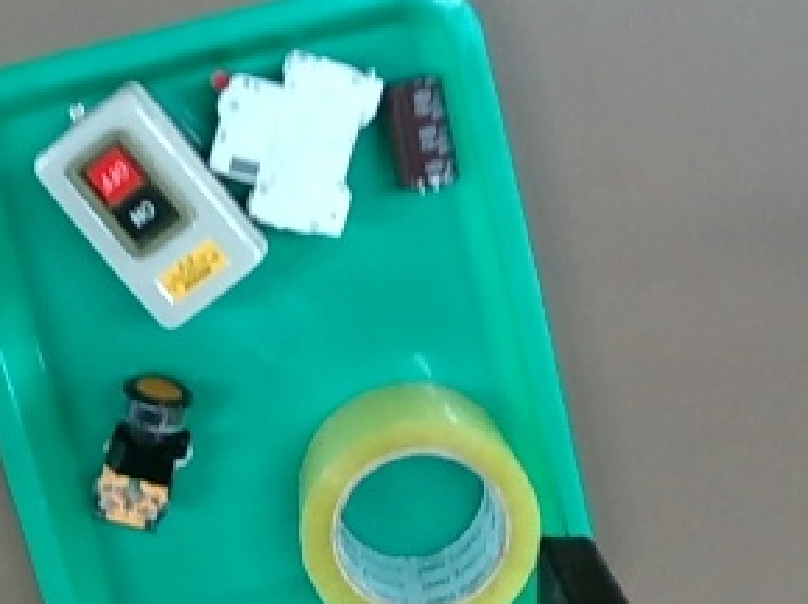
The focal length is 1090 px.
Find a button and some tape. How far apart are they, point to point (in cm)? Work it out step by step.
Button: pixel (110, 169), depth ~ 46.4 cm
Tape: pixel (445, 594), depth ~ 51.1 cm
Offset across the image ~ 25.2 cm
Depth offset = 51.1 - 46.4 = 4.7 cm
Straight-line distance = sqrt(offset across the image**2 + depth offset**2) = sqrt(25.2**2 + 4.7**2) = 25.6 cm
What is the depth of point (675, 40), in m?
0.519
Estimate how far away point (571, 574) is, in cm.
13.5
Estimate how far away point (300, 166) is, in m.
0.484
